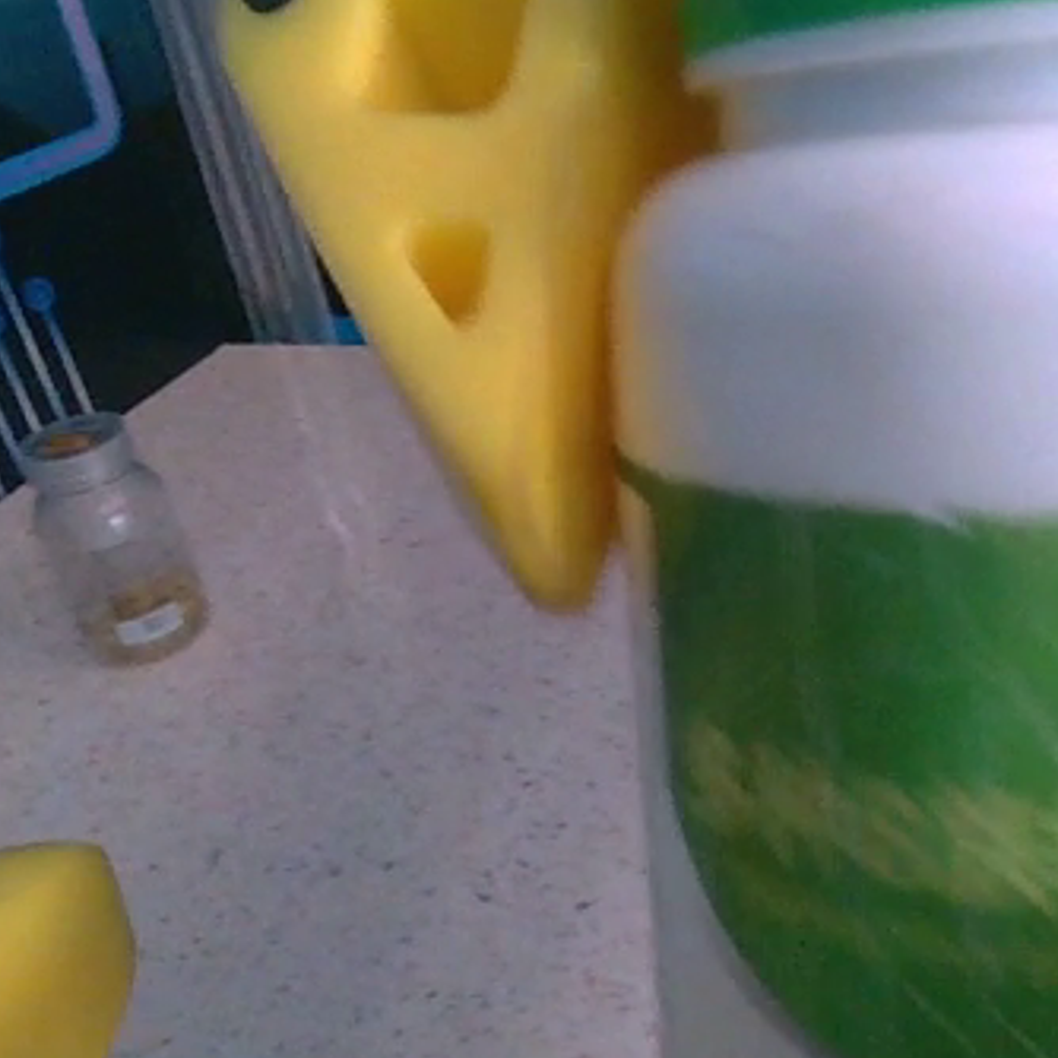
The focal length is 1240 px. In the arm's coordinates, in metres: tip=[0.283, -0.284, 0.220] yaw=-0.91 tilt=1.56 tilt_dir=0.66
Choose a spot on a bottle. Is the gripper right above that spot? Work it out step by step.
Bottle: pixel (1050, 337)
Spot straight below the gripper: (726, 923)
Gap right in the picture ≈ 0.020 m
Gap up in the picture ≈ -0.018 m (measured in the arm's xy plane; from this camera angle, the point appears above the landing spot)
Picture right, in the arm's axes = (cos(yaw), sin(yaw)) = (cos(-0.91), sin(-0.91)) = (0.614, -0.790)
Picture up, in the arm's axes = (-sin(yaw), cos(yaw)) = (0.790, 0.614)
Move = gap right × picture right + gap up × picture up = 0.020 × (0.614, -0.790) + (-0.018) × (0.790, 0.614) = (-0.002, -0.027) m
Target = tip + move = (0.283, -0.284) + (-0.002, -0.027) = (0.281, -0.311) m
Distance to move = √((-0.002)² + (-0.027)²) = 0.027 m
Lined up (within 0.02 m)? 0.027 ≥ 0.02, so no
